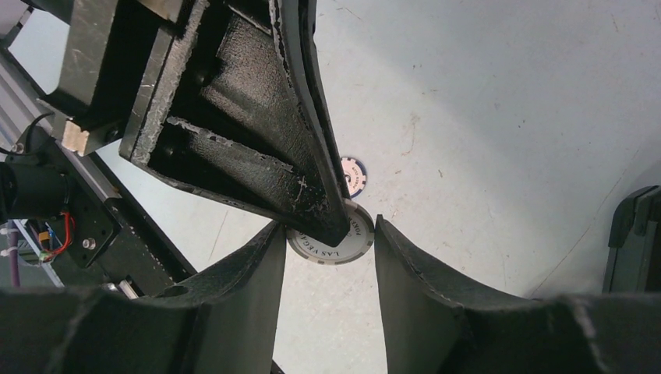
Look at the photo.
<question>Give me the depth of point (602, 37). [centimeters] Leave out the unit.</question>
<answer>27.4</answer>
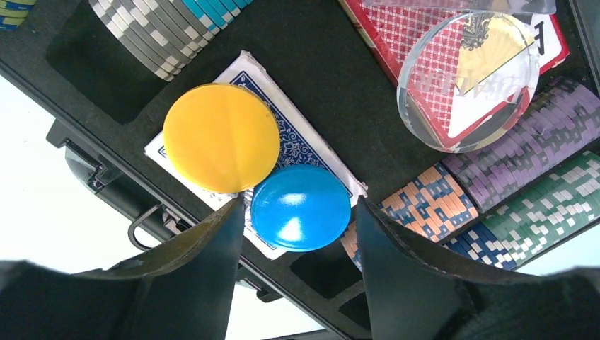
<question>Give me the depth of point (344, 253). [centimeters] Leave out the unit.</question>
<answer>19.7</answer>
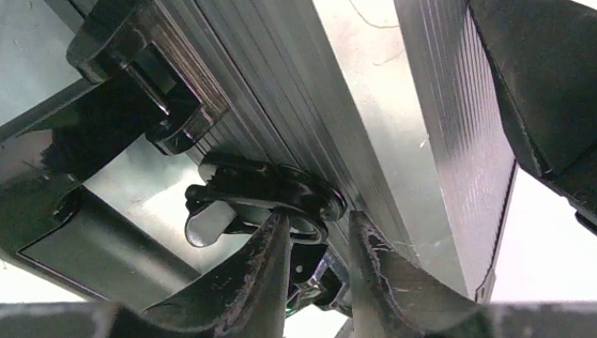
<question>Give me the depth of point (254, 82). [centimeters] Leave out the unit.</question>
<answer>11.1</answer>
